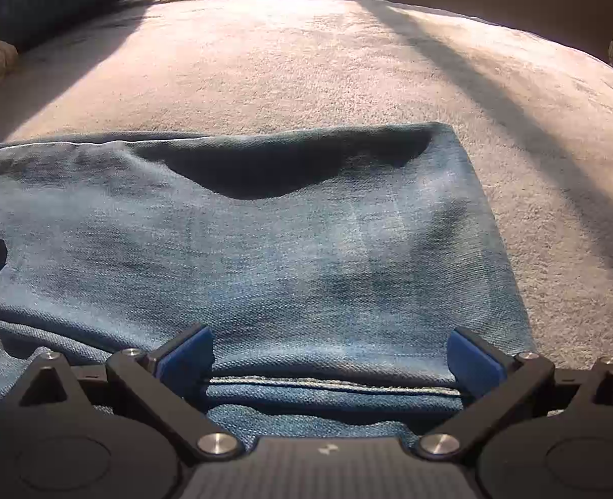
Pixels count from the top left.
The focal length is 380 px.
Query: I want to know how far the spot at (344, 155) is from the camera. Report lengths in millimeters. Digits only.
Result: 216
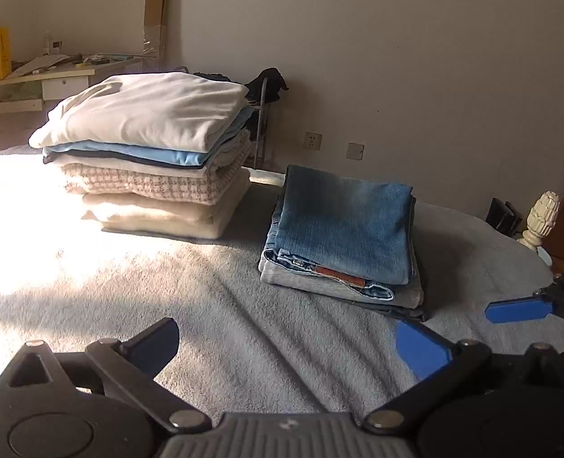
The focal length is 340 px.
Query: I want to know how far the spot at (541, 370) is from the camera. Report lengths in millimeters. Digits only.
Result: 67
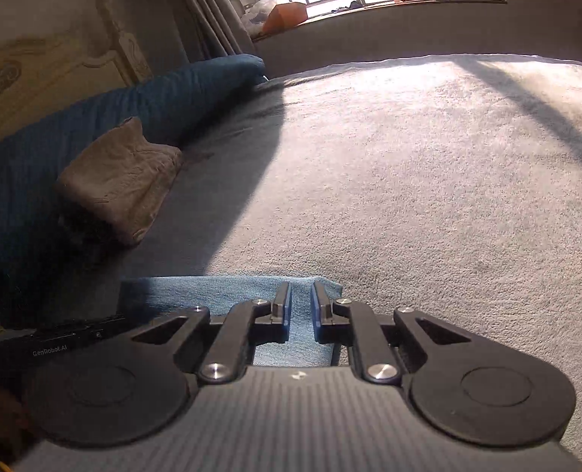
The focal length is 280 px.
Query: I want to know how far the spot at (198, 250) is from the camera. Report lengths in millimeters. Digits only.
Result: 335
